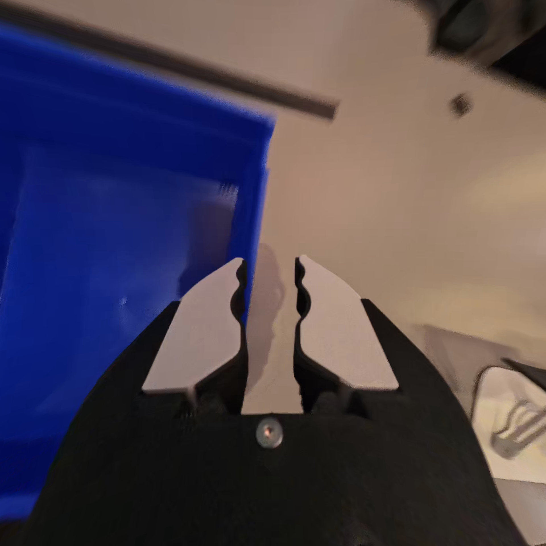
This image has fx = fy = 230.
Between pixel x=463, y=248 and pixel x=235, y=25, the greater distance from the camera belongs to pixel x=463, y=248.
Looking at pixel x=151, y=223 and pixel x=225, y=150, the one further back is pixel x=151, y=223.
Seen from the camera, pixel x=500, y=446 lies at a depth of 34.9 cm.
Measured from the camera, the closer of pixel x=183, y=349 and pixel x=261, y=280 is pixel x=183, y=349.
